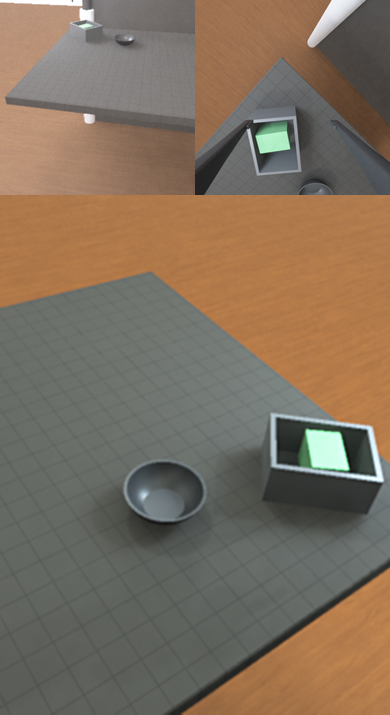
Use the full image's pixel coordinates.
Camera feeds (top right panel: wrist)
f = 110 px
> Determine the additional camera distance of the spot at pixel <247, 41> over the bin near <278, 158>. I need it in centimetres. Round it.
76 centimetres
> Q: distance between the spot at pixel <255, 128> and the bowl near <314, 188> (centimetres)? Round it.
26 centimetres
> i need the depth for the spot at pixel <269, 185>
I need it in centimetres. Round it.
34 centimetres
